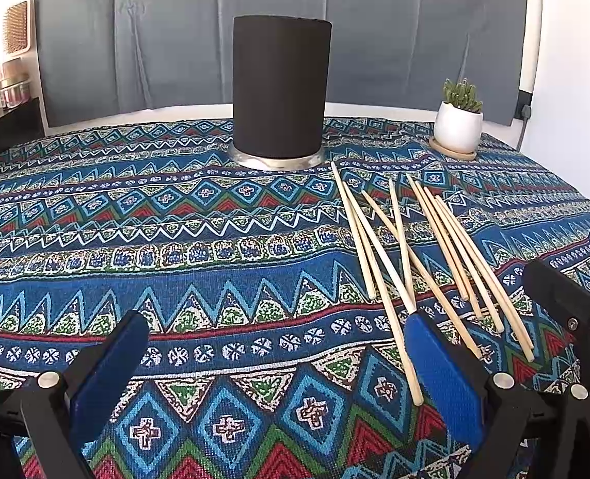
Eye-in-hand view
- Find the distance between the spot at pixel (205, 121) and the camera. Measure in cm. No need to be exact. Format: JSON
- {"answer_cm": 46}
- Find the distance between the spot at pixel (177, 269) and the camera. Measure in cm. No need to be exact. Format: JSON
- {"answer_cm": 20}
- Find the distance between the spot at pixel (429, 194) and the camera. Measure in cm. No need to be exact. Format: JSON
- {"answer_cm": 31}
- Find the distance between the spot at pixel (336, 142) and the camera. Measure in cm. No need to be exact. Format: JSON
- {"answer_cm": 42}
- Find the distance between the spot at pixel (84, 232) and the camera. Measure in cm. No need to be exact. Format: JSON
- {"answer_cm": 22}
- Find the distance between the spot at pixel (496, 177) and the camera. Measure in cm. No need to be exact. Format: JSON
- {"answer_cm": 39}
- please estimate depth for the spot at pixel (401, 82)
Measure in cm. No need to be exact. Format: JSON
- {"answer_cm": 61}
- Give me the direct distance from the spot at pixel (496, 177) to the spot at pixel (429, 194). Measure in cm. No need to be exact. Format: JSON
- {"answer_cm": 18}
